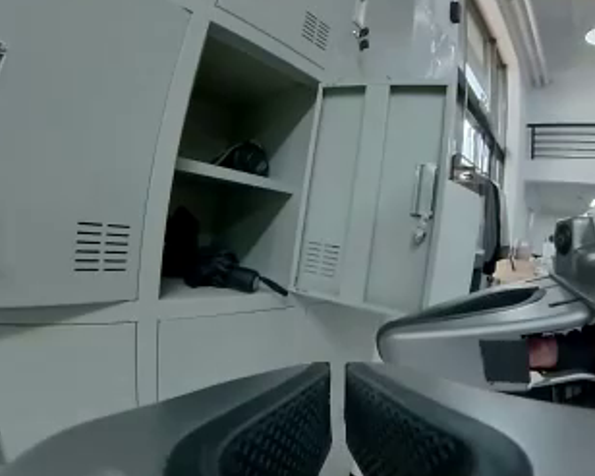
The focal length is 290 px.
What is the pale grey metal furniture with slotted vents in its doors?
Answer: A set of lockers
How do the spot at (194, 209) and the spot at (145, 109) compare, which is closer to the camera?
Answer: The spot at (145, 109).
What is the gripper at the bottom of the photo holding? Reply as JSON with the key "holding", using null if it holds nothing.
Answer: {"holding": null}
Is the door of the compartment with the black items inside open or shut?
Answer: Open
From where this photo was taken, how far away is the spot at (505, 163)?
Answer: About 4773 mm.
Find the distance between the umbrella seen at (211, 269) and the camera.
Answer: About 502 mm.
